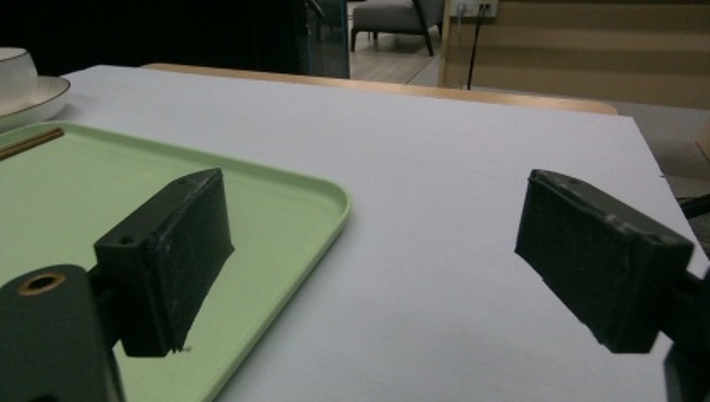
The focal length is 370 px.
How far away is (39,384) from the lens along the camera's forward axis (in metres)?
0.04

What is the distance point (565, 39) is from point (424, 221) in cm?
146.2

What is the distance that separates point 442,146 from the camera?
33.7 centimetres

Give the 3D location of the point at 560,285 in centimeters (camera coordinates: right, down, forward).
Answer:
(5.2, 2.1, 9.1)

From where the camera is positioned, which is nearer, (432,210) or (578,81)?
(432,210)

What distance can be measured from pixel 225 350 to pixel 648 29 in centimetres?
166.3

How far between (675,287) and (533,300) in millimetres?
127

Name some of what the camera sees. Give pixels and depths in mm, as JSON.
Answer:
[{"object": "tray", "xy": [126, 201], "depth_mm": 274}]

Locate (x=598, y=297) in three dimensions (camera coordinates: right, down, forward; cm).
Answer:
(5.3, 2.1, 7.9)

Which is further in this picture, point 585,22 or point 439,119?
point 585,22

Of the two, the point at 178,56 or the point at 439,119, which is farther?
the point at 178,56

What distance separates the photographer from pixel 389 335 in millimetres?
176

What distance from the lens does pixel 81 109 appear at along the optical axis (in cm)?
45.7

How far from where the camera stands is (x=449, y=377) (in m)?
0.16

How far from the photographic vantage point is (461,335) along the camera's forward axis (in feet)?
0.57

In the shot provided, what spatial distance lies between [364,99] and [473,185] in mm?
219

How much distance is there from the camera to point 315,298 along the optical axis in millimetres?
197

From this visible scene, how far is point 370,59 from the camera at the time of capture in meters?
3.25
